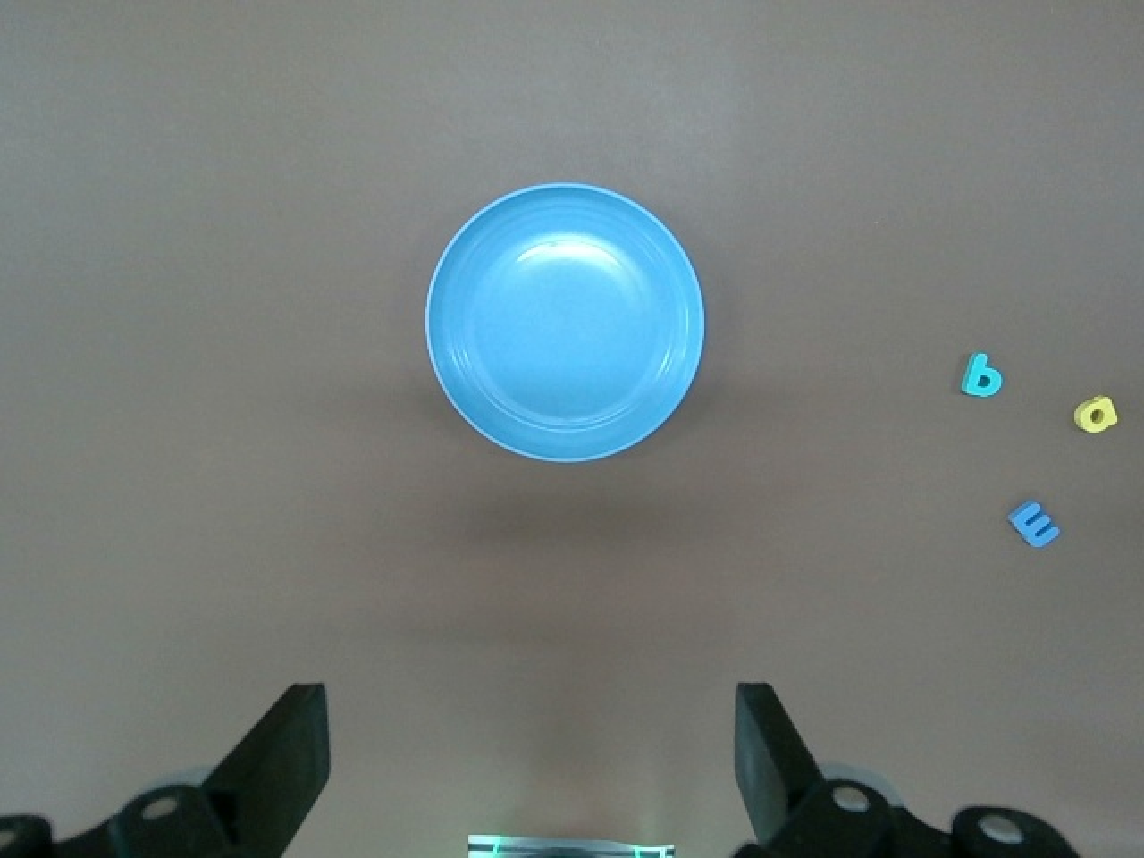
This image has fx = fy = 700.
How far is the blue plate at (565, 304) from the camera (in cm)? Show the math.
Actual span ≈ 19.6 cm
Opposite edges: (426, 322), (703, 322)
Span in pixels = 703 - 426 = 277 px
Depth = focal length · actual span / span in pixels = 700 · 19.6 / 277 = 49.5 cm
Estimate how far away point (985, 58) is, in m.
0.461
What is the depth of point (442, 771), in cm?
62.4
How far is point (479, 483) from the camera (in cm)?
54.9
